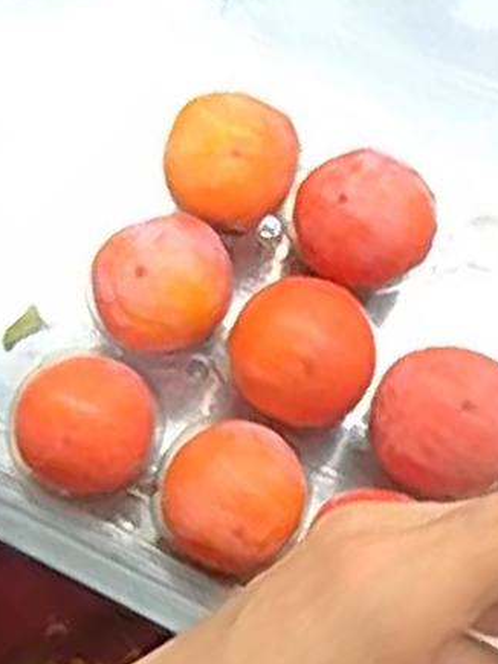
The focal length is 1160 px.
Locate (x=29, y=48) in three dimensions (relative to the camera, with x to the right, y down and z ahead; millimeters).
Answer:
(-82, -106, 427)

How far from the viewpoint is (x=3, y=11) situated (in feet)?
1.380

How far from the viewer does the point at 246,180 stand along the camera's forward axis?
342 mm

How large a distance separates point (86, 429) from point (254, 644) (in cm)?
9.4

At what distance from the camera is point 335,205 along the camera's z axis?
1.109 ft

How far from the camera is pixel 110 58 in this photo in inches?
17.03

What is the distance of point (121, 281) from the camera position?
13.03 inches

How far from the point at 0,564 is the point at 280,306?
212 mm

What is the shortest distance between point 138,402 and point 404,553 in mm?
113

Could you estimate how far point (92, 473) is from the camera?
0.326 m

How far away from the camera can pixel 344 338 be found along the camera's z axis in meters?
0.328

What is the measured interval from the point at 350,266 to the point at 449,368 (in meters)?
0.044

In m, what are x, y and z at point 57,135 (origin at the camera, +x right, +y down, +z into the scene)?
(-0.072, -0.074, 0.435)

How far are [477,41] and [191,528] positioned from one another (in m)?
0.182

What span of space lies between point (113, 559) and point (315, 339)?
8.7 cm

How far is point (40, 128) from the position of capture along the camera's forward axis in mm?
434

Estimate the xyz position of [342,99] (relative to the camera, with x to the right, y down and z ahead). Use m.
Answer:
(0.031, -0.077, 0.383)

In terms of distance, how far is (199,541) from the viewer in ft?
1.040
